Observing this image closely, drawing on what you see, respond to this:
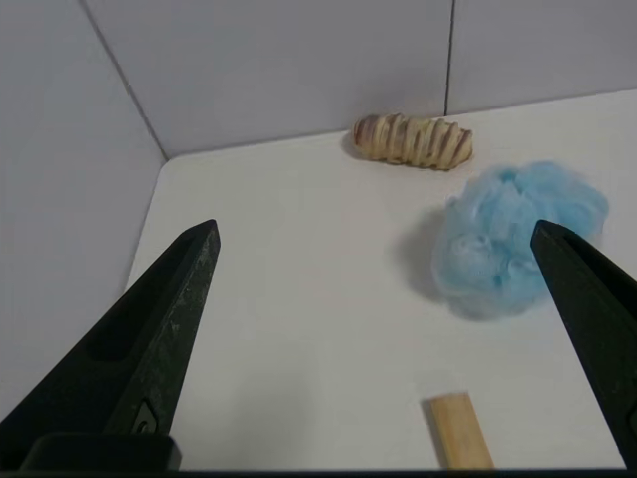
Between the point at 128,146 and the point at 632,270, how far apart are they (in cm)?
54.0

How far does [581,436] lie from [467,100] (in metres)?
0.40

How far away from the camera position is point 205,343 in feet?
1.33

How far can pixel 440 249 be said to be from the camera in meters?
0.36

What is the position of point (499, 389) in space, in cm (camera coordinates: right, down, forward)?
(14.6, 12.1, 33.8)

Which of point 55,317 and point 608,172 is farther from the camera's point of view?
point 608,172

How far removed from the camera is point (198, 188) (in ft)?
1.76

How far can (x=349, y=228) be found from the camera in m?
0.46

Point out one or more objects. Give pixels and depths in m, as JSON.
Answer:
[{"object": "light-blue bath pouf", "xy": [513, 239], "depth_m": 0.311}]

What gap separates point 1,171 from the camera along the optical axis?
12.95 inches

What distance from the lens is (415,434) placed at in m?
0.33

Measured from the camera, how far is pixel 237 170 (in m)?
0.55

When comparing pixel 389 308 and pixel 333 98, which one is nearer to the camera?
pixel 389 308

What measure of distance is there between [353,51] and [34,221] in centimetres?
36.4

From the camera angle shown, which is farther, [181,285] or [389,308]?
[389,308]

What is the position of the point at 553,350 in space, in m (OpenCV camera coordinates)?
(0.197, 0.094, 0.349)

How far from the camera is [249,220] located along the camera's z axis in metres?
0.49

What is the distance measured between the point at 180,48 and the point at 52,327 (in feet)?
1.03
